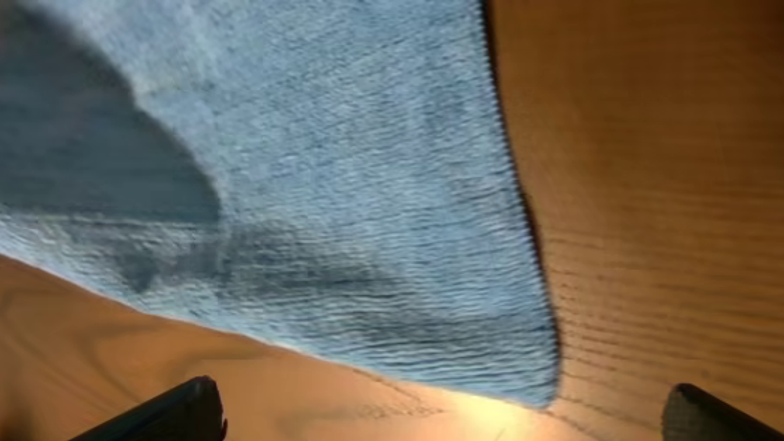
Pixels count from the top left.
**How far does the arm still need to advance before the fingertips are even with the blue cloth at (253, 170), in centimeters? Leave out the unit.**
15

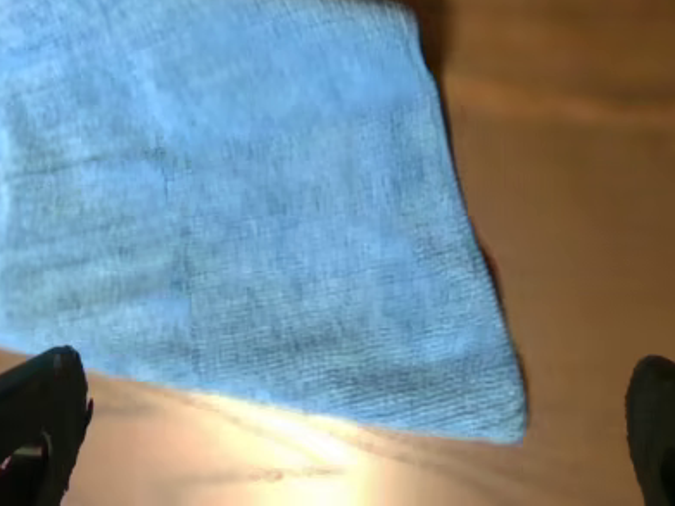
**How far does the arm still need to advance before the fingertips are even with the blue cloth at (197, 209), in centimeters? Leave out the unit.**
18

